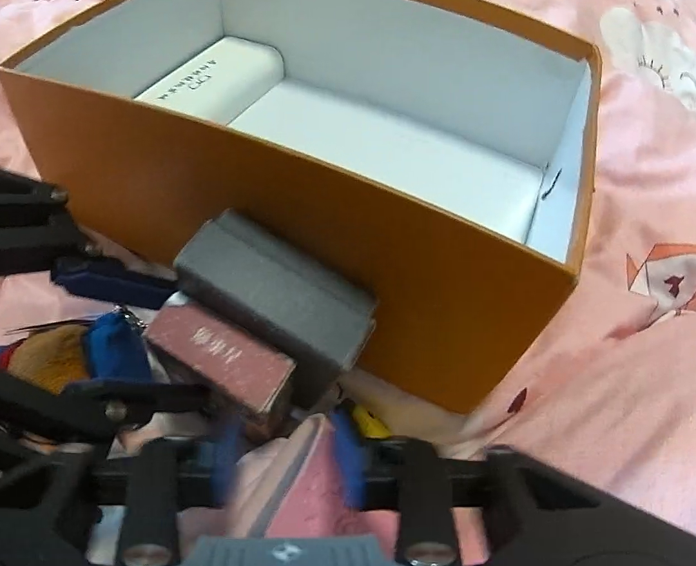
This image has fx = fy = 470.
what is distance of pixel (x=292, y=234) to the camera
Use inches.
Answer:
Roughly 8 inches from the viewpoint.
what is distance of pixel (x=33, y=278) to the camera
Use inches.
Answer:
Roughly 10 inches from the viewpoint.
what is distance of pixel (x=521, y=331) to the camera
Use inches.
Answer:
Roughly 7 inches from the viewpoint.
